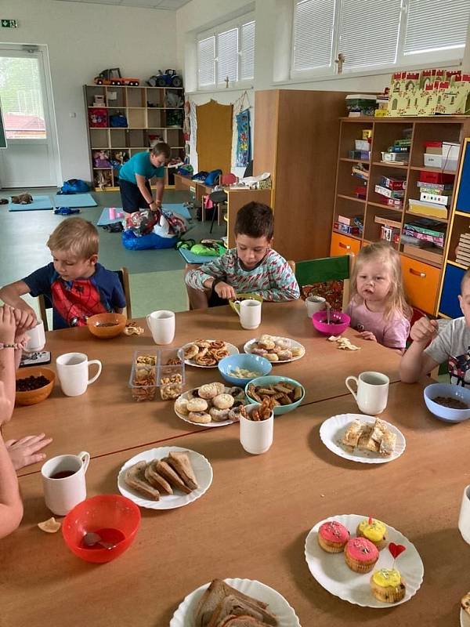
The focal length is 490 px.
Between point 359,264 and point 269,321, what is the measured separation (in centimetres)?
43

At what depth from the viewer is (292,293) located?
2.11 metres

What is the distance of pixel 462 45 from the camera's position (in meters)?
3.54

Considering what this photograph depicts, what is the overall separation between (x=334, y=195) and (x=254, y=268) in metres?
2.77

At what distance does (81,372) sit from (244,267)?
1071 mm

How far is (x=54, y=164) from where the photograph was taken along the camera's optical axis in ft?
32.0

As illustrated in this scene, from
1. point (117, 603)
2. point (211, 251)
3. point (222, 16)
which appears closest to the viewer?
point (117, 603)

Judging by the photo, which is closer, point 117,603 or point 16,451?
point 117,603

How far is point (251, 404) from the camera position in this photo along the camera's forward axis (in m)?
1.15

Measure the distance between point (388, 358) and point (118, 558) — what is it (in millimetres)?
1062

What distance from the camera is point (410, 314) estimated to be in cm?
197

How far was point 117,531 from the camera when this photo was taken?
0.87 meters

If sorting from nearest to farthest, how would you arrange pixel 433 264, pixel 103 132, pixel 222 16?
pixel 433 264 → pixel 222 16 → pixel 103 132

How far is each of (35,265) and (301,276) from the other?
3581 mm

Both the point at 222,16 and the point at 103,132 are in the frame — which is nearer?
the point at 222,16

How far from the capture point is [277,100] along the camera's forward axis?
4.15 metres

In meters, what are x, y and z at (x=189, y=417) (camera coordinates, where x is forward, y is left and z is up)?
(1.22, 0.11, -0.26)

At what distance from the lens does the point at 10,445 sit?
1096 millimetres

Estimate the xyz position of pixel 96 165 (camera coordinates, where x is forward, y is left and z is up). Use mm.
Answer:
(9547, 2702, 2886)

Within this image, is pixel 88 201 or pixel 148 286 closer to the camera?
pixel 148 286

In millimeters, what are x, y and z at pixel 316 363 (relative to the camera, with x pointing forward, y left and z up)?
(1542, -258, -157)

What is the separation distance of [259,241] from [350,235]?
2646 millimetres

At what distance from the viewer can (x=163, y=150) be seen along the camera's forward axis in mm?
5613
